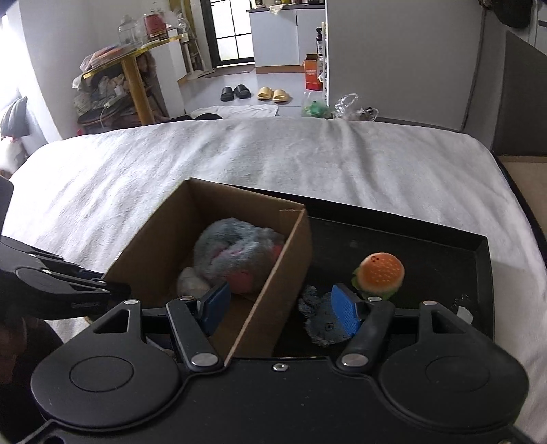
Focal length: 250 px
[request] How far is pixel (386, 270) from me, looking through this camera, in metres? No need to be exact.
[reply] 0.24 m
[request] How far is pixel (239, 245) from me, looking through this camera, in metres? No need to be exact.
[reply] 0.23 m
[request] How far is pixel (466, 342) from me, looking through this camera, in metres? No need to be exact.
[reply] 0.05 m
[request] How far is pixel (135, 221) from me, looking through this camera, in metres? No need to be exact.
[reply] 0.36 m
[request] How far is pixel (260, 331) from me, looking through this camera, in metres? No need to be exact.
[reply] 0.17 m
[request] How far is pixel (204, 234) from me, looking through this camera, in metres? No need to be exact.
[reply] 0.24 m
